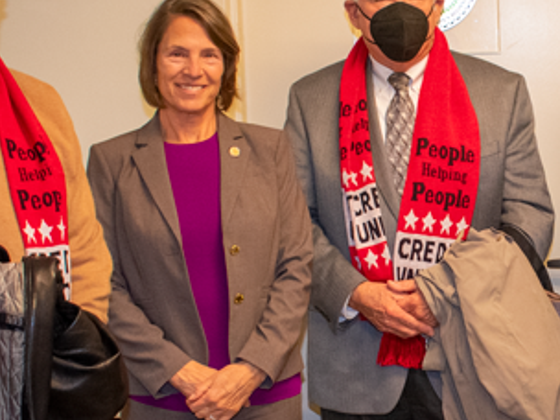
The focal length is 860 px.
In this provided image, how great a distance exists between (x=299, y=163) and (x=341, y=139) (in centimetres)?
16

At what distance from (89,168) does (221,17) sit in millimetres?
546

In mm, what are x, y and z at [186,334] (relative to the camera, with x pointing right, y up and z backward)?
(-237, -317, -2194)

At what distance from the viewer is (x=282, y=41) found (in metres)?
3.05

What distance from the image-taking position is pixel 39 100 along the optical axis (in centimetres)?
224

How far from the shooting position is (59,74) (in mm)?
3030

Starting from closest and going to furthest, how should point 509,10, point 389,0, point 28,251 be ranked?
point 28,251, point 389,0, point 509,10

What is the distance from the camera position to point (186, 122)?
2.32 m

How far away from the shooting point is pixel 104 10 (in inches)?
118

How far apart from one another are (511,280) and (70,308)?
1116 mm

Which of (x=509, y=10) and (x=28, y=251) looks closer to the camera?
(x=28, y=251)

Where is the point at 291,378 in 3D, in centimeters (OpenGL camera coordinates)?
(3, -45, -231)

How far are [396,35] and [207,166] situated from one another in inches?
23.9

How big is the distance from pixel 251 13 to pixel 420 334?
1366 millimetres

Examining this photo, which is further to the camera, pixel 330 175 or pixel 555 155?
pixel 555 155

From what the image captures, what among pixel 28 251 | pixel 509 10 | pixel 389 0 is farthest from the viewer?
pixel 509 10

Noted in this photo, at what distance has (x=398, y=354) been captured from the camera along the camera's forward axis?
7.56 feet

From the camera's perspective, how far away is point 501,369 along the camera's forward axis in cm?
207

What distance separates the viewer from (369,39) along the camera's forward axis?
7.84 feet

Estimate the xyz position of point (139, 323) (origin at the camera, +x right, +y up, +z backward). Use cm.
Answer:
(-36, -29, -217)

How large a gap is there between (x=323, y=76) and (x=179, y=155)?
53 centimetres

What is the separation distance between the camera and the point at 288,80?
3059 millimetres

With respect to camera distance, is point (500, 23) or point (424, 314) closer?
point (424, 314)
